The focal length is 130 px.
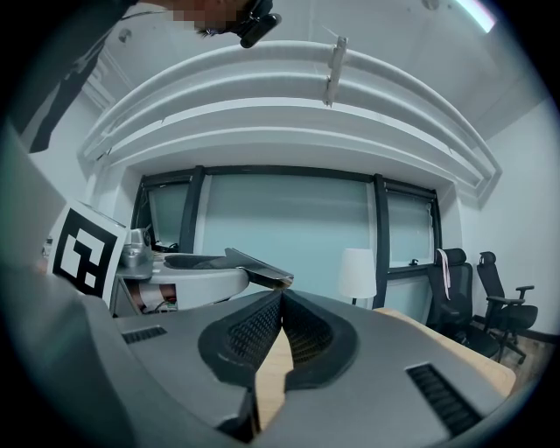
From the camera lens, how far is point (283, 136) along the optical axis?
789 mm

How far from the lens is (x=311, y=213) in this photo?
105.5 cm

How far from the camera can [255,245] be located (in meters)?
1.027

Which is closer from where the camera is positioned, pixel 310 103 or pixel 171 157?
pixel 310 103

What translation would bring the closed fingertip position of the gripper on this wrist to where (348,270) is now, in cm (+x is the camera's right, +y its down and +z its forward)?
(25.5, 11.8, 33.8)

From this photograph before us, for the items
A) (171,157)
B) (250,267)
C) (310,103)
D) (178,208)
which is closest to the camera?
(250,267)

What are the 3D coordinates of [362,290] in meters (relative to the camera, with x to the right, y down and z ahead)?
(0.284, 0.230, 0.394)

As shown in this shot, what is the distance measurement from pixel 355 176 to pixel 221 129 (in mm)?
1182

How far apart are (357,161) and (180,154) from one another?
141.5cm

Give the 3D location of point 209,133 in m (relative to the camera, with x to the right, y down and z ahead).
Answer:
(-0.562, -0.710, 0.829)

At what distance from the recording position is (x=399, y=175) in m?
0.941

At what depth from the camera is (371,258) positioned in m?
0.429

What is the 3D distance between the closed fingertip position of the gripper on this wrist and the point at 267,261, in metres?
0.940

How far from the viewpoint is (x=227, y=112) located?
725 millimetres

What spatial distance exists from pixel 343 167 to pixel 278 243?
82.9 cm

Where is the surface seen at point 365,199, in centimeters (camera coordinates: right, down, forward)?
(75.8, -23.4, 107.2)

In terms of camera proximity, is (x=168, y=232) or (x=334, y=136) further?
(x=168, y=232)

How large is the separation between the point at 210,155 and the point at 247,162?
0.303m

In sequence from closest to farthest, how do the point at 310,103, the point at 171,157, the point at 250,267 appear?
the point at 250,267, the point at 310,103, the point at 171,157

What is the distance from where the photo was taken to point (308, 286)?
0.984 meters

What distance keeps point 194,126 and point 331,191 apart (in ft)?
4.115

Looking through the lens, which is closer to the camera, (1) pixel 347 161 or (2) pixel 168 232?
(1) pixel 347 161

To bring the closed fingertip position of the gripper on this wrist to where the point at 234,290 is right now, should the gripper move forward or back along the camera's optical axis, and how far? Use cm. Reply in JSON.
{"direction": "forward", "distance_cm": 1.9}

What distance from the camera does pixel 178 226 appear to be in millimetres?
1149

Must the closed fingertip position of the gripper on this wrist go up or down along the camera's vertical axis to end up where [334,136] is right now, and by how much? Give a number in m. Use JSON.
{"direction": "up", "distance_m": 0.669}

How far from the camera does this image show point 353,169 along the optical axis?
3.282ft

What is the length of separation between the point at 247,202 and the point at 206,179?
0.498 m
